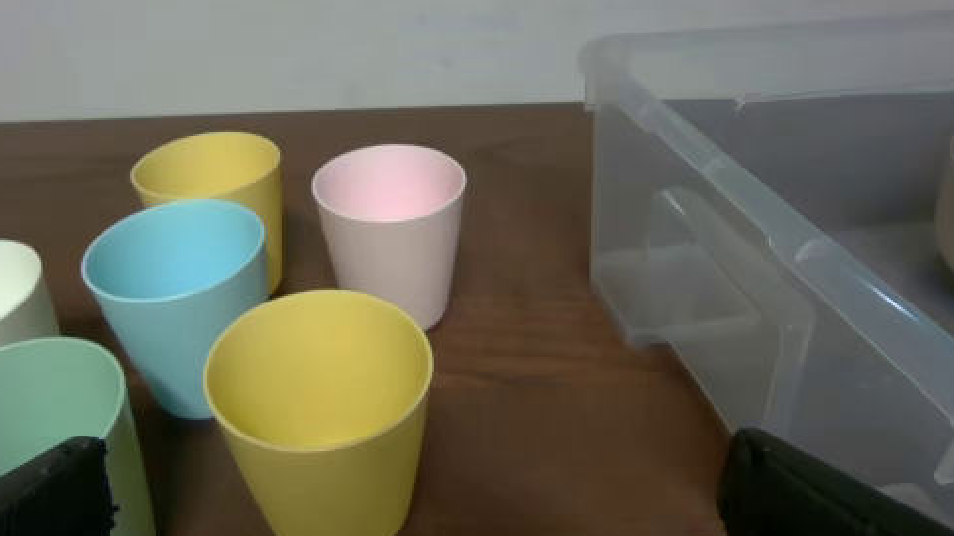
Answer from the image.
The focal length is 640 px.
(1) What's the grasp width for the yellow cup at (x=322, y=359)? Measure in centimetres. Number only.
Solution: 6.7
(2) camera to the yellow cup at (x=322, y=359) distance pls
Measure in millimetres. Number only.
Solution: 252
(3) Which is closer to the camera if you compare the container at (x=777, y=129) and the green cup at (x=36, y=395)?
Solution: green cup
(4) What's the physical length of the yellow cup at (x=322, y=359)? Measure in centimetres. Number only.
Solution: 9.7
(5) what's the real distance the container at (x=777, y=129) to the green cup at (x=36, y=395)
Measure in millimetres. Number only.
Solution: 381
